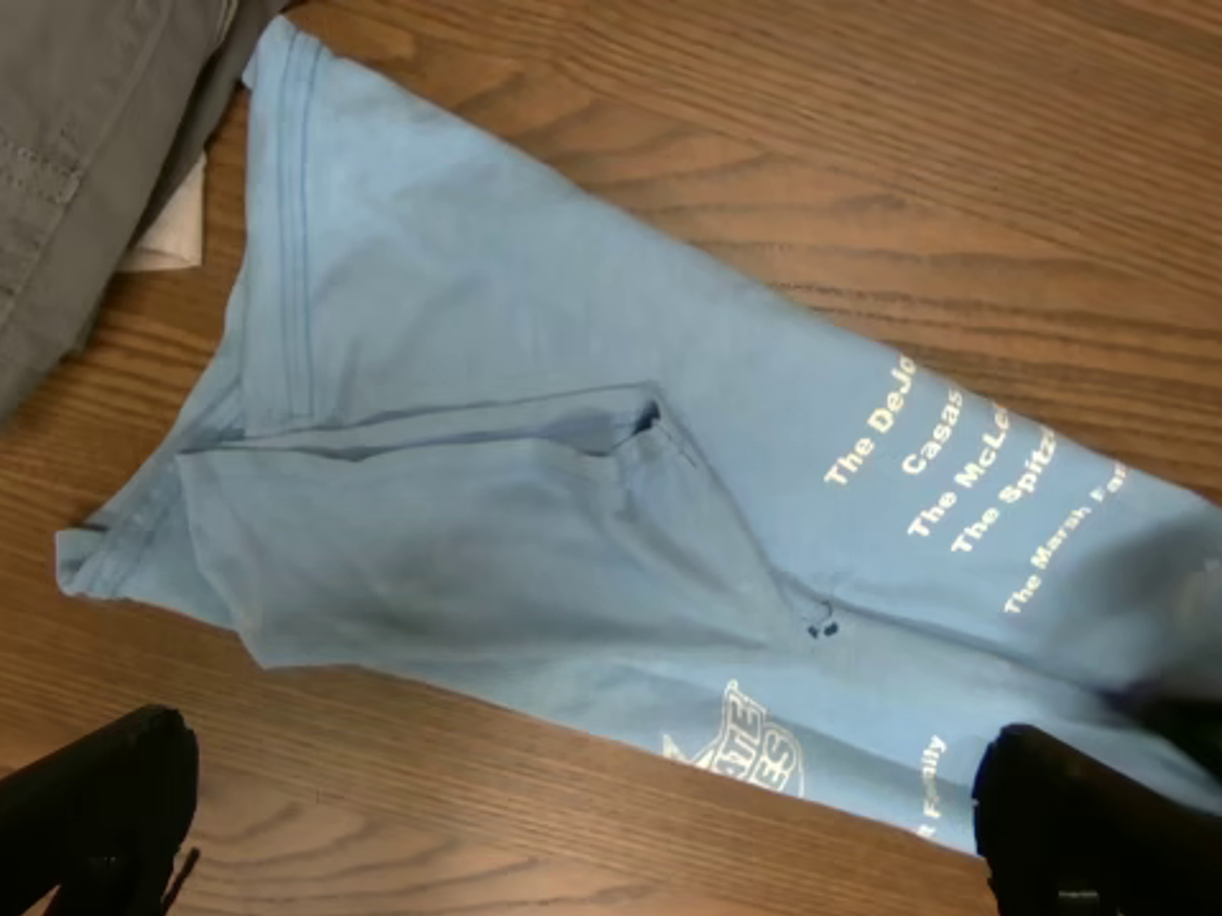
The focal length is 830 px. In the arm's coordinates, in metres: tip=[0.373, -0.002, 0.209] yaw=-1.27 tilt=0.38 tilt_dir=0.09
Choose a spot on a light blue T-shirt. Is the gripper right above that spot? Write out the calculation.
Light blue T-shirt: pixel (542, 480)
Where the gripper would land: (542, 506)
Offset right in the image ≈ 0.001 m
Offset up in the image ≈ 0.009 m
Image right, in the arm's axes = (cos(yaw), sin(yaw)) = (cos(-1.27), sin(-1.27)) = (0.296, -0.955)
Image up, in the arm's axes = (-sin(yaw), cos(yaw)) = (0.955, 0.296)
Move = offset right × image right + offset up × image up = 0.001 × (0.296, -0.955) + 0.009 × (0.955, 0.296) = (0.009, 0.002) m
Target = tip + move = (0.373, -0.002) + (0.009, 0.002) = (0.382, 0.000) m
Distance to move = √(0.009² + 0.002²) = 0.009 m
Lined up (within 0.02 m)? 0.009 < 0.02, so yes
